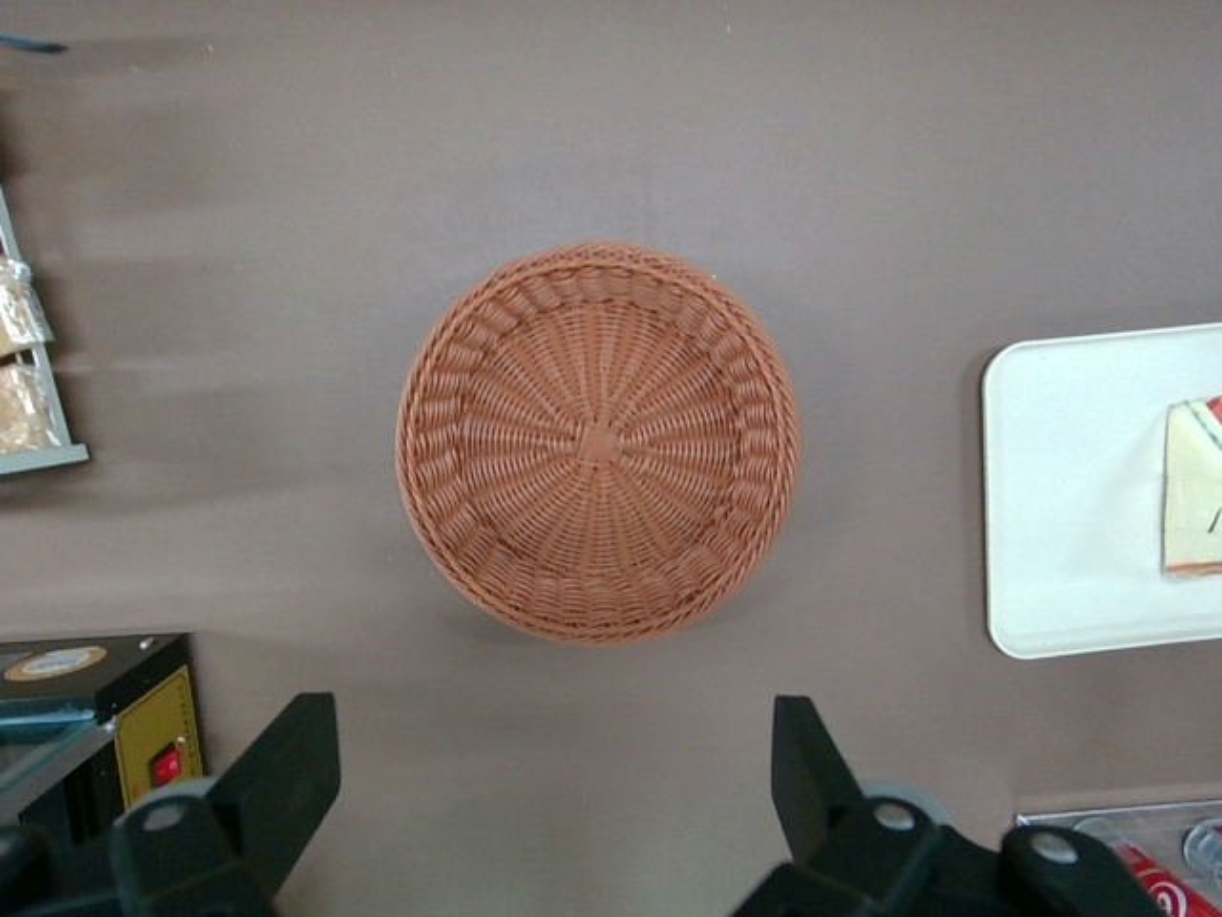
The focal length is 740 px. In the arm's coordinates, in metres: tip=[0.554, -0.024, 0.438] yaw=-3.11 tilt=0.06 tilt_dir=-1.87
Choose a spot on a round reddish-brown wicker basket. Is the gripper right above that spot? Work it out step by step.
Round reddish-brown wicker basket: at (596, 444)
Spot straight below the gripper: (586, 478)
Gap right in the image ≈ 0.008 m
Gap up in the image ≈ 0.028 m
Image right, in the arm's axes = (cos(yaw), sin(yaw)) = (cos(-3.11), sin(-3.11)) = (-1.000, -0.032)
Image up, in the arm's axes = (-sin(yaw), cos(yaw)) = (0.032, -1.000)
Move = gap right × image right + gap up × image up = 0.008 × (-1.000, -0.032) + 0.028 × (0.032, -1.000) = (-0.007, -0.028) m
New position = tip + move = (0.554, -0.024) + (-0.007, -0.028) = (0.547, -0.052) m
Distance to move = √((-0.007)² + (-0.028)²) = 0.029 m
Lined up (within 0.02 m)? 0.029 ≥ 0.02, so no
